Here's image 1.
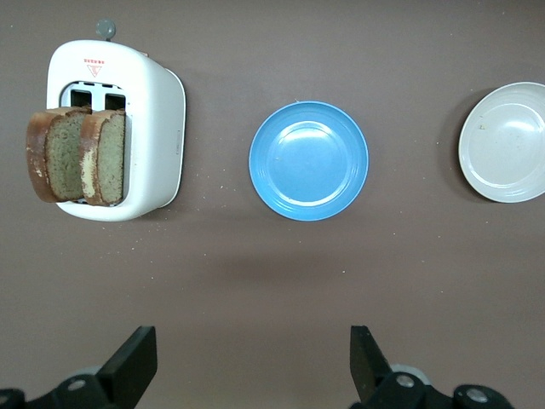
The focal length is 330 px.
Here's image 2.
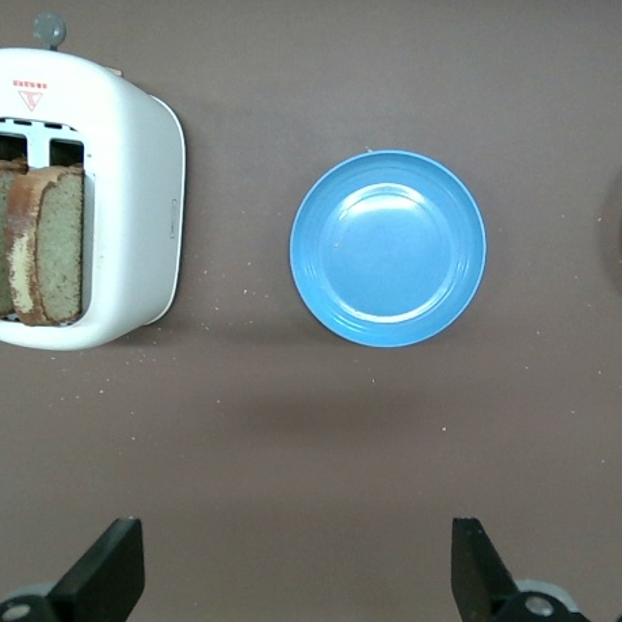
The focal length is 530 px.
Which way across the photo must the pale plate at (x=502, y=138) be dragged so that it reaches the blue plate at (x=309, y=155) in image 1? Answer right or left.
left
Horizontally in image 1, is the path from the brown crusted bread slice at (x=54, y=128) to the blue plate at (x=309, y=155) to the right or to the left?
right
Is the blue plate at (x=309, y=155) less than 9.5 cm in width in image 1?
no
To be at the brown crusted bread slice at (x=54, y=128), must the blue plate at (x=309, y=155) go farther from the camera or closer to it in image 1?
closer
